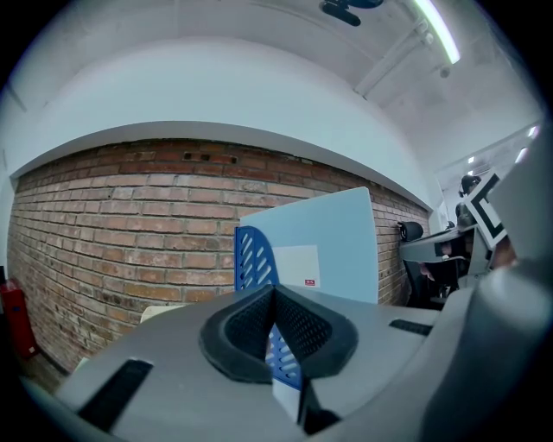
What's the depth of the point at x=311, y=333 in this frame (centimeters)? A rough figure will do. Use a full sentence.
The camera is separated from the point at x=311, y=333 by 6 cm.
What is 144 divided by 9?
16
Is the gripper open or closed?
The gripper looks closed or nearly closed.
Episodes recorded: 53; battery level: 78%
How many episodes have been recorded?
53 episodes
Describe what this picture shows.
A fisheye view from a gripper shows a blue perforated holder and a pale blue panel in front of a brick wall, with office-like furniture off to the right.
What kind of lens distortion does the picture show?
Wide-angle fisheye distortion
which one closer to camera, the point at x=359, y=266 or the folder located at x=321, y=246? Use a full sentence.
When the point at x=359, y=266 and the folder located at x=321, y=246 are compared by distance to the camera, the closer is the point at x=359, y=266.
